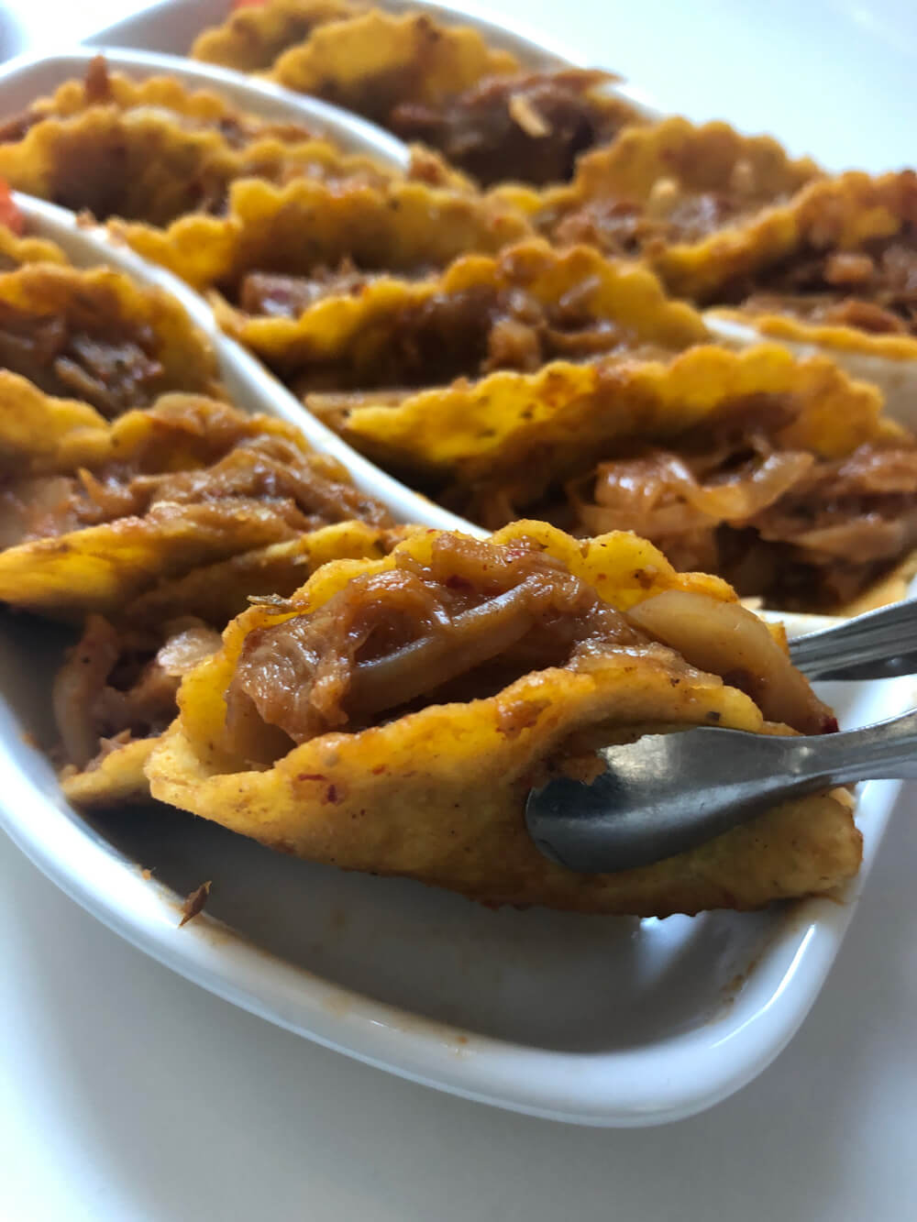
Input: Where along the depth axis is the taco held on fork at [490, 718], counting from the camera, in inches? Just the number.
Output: 6.3
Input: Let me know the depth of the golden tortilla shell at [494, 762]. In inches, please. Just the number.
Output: 6.7
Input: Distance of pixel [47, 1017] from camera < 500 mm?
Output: yes
